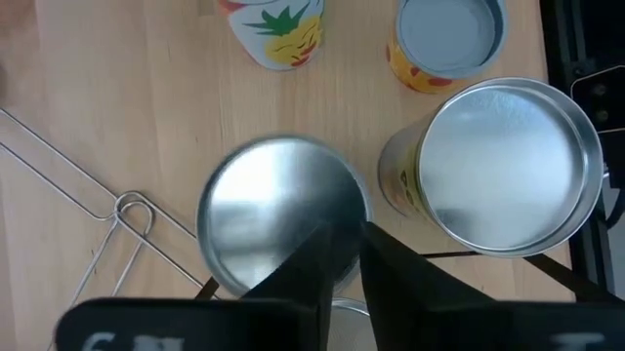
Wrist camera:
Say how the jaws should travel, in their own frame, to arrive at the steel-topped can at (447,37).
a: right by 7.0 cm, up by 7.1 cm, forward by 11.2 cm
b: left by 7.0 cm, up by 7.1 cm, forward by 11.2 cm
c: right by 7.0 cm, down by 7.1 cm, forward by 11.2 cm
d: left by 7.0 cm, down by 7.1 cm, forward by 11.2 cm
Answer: a
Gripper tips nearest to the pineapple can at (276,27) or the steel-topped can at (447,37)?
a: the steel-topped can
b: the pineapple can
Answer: b
